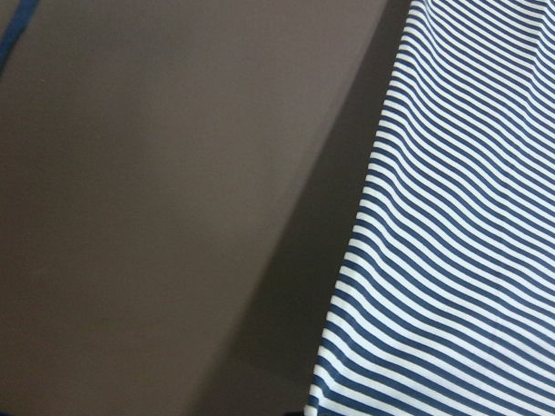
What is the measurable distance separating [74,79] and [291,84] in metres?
0.129

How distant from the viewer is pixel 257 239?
247 millimetres

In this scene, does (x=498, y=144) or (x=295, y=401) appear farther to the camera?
(x=498, y=144)

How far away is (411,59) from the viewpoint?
262 millimetres

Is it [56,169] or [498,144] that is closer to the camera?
[56,169]

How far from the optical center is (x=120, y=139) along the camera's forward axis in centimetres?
24.9

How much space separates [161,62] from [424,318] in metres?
0.212

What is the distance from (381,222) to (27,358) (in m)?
0.200

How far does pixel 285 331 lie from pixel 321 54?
170mm

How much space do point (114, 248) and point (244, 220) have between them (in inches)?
2.95

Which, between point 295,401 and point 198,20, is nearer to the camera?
point 295,401

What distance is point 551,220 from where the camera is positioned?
260 millimetres

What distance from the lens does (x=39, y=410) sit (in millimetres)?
218

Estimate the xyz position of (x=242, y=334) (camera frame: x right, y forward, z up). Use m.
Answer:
(-0.020, 0.238, -0.072)

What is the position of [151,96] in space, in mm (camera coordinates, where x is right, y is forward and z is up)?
(-76, 254, 67)

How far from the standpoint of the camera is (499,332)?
0.751 feet

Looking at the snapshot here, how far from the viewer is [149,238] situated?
0.242 metres

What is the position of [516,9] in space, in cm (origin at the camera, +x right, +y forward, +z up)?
(16.9, 29.9, 14.1)

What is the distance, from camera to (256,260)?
0.245 m

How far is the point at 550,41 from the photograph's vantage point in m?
0.295

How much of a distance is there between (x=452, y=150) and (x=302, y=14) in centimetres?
12.6

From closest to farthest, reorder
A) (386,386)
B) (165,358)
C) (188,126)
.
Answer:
(386,386)
(165,358)
(188,126)

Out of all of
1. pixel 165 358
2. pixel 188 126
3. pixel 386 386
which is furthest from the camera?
pixel 188 126
